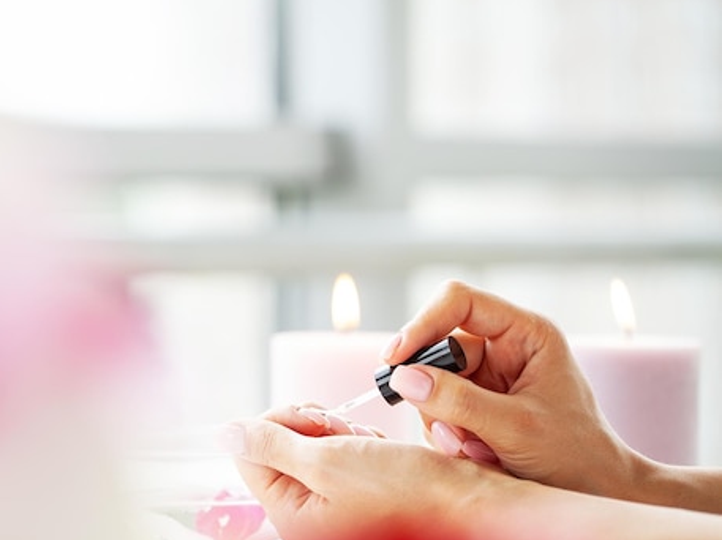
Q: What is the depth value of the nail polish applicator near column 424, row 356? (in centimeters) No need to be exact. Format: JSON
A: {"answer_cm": 87}
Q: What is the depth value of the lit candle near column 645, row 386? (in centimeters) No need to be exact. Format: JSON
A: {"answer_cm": 102}
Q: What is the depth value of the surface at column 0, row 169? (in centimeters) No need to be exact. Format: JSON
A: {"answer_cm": 47}
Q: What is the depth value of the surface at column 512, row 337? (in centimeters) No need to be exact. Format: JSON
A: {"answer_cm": 89}
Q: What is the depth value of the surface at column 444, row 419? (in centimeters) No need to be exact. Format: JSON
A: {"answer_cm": 86}
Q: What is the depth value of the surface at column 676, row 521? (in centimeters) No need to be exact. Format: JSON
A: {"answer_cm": 77}
